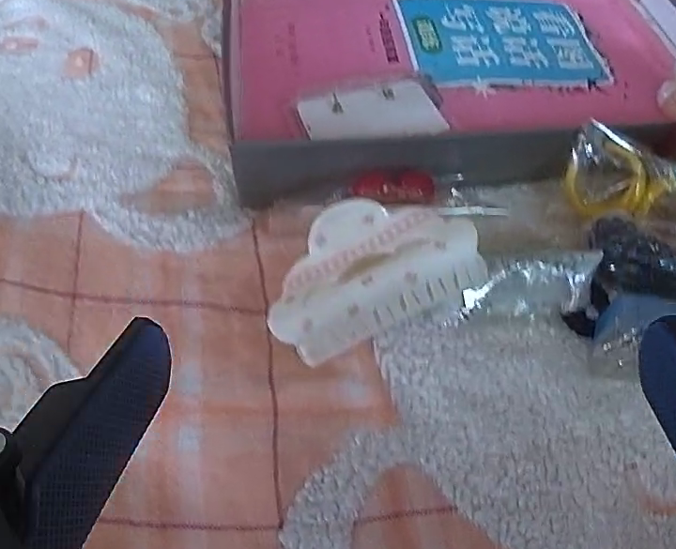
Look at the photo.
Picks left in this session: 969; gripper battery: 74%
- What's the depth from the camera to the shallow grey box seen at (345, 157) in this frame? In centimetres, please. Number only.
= 22.9
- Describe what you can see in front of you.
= A fluffy fabric with an orange check pattern and raised white shapes covers the surface, and a pale cloud-shaped ruler lies on it between my two dark gripper fingers. Behind the ruler is a grey-sided box with a pink book that has a blue panel of Chinese writing. To the right are some items in clear plastic, including something yellow and something dark.
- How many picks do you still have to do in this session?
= 969 picks
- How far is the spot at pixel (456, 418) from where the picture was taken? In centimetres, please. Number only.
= 20.2
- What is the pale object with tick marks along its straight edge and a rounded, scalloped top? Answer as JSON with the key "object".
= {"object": "ruler"}
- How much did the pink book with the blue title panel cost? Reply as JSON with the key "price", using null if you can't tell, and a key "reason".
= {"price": null, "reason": "I can't tell what it cost from the photo; no price is readable."}
